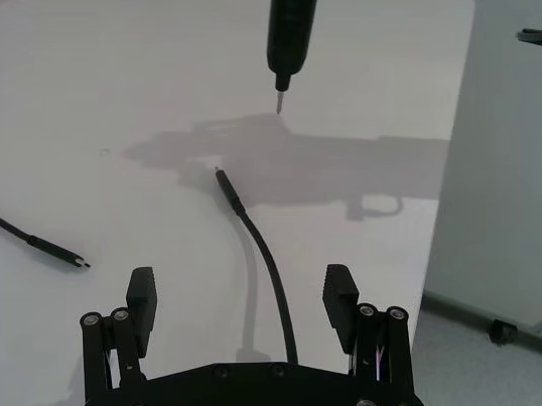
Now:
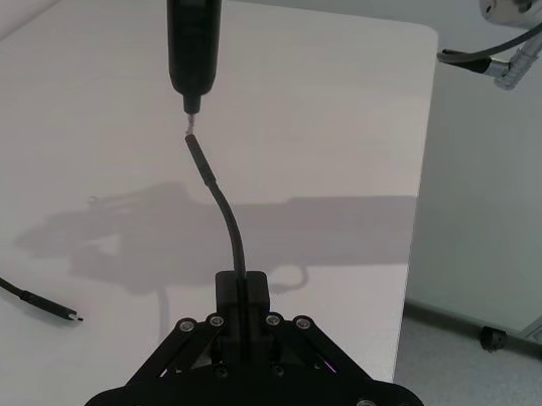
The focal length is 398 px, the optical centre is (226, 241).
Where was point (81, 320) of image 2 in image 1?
[88, 266]
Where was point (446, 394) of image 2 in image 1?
[451, 385]
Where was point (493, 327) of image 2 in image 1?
[503, 321]
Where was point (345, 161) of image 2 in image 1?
[368, 126]
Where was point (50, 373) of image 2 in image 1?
[54, 317]
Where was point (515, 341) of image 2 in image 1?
[525, 336]
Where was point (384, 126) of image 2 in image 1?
[411, 93]
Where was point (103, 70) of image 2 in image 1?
[120, 27]
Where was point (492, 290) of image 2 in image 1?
[506, 283]
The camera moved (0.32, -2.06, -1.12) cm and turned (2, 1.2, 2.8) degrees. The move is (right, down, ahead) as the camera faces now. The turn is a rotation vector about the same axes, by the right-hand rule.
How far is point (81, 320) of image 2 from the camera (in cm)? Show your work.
In image 1: (88, 266)
Lens distortion: small
With the camera's turn undone = (88, 266) rotated by (-2, -1.2, -2.8) degrees = (80, 287)
Disparity in y = 287 - 320 = -33 px
Pixels from centre = 287 - 241 = 46 px
Depth = (focal length * move down - pixels from centre * move ahead) / disparity = (398 * (-2.06) - 46 * (-1.12)) / (-33) = (-819.88 - (-51.52)) / (-33) = -768.36 / (-33) = 23.3 cm
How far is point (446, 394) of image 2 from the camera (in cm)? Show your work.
In image 1: (451, 385)
Lens distortion: small
With the camera's turn undone = (451, 385) rotated by (-2, -1.2, -2.8) degrees = (450, 388)
Disparity in y = 388 - 394 = -6 px, too small to triangulate
Estimated depth ≈ 100.9 cm
